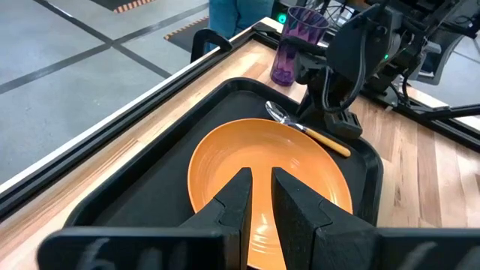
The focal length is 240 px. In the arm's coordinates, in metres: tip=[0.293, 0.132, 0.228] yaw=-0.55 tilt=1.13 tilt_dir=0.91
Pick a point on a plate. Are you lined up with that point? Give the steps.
Plate: at (257, 143)
Where the gripper would land if lowered vertically: below the picture
Gap right in the picture ≈ 0.065 m
Gap up in the picture ≈ 0.227 m
Picture right, in the arm's axes = (cos(yaw), sin(yaw)) = (cos(-0.55), sin(-0.55)) = (0.853, -0.523)
Picture up, in the arm's axes = (-sin(yaw), cos(yaw)) = (0.523, 0.853)
Move = gap right × picture right + gap up × picture up = 0.065 × (0.853, -0.523) + 0.227 × (0.523, 0.853) = (0.174, 0.160) m
Goal = tip + move = (0.293, 0.132) + (0.174, 0.160) = (0.467, 0.292) m
Distance to move = √(0.174² + 0.160²) = 0.236 m
Lined up (within 0.02 m)? 0.236 ≥ 0.02, so no
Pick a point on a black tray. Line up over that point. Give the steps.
Black tray: at (140, 199)
Where the gripper would land if lowered vertically: below the picture
Gap right in the picture ≈ -0.102 m
Gap up in the picture ≈ 0.104 m
Picture right, in the arm's axes = (cos(yaw), sin(yaw)) = (cos(-0.55), sin(-0.55)) = (0.853, -0.523)
Picture up, in the arm's axes = (-sin(yaw), cos(yaw)) = (0.523, 0.853)
Move = gap right × picture right + gap up × picture up = -0.102 × (0.853, -0.523) + 0.104 × (0.523, 0.853) = (-0.033, 0.142) m
Goal = tip + move = (0.293, 0.132) + (-0.033, 0.142) = (0.260, 0.274) m
Distance to move = √((-0.033)² + 0.142²) = 0.146 m
Already lined up (within 0.02 m)? 0.146 ≥ 0.02, so no
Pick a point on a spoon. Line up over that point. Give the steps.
Spoon: at (277, 112)
Where the gripper would land if lowered vertically: below the picture
Gap right in the picture ≈ 0.110 m
Gap up in the picture ≈ 0.316 m
Picture right, in the arm's axes = (cos(yaw), sin(yaw)) = (cos(-0.55), sin(-0.55)) = (0.853, -0.523)
Picture up, in the arm's axes = (-sin(yaw), cos(yaw)) = (0.523, 0.853)
Move = gap right × picture right + gap up × picture up = 0.110 × (0.853, -0.523) + 0.316 × (0.523, 0.853) = (0.259, 0.212) m
Goal = tip + move = (0.293, 0.132) + (0.259, 0.212) = (0.552, 0.344) m
Distance to move = √(0.259² + 0.212²) = 0.335 m
Already lined up (within 0.02 m)? 0.335 ≥ 0.02, so no
